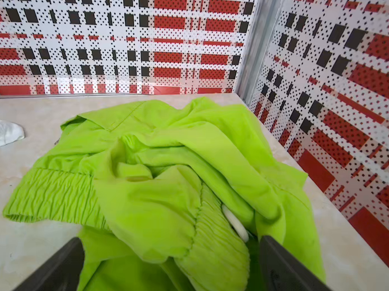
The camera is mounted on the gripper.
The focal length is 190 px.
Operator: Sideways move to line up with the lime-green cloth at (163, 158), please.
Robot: left 0.7 cm
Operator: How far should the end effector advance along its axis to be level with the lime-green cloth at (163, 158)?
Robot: 8.4 cm
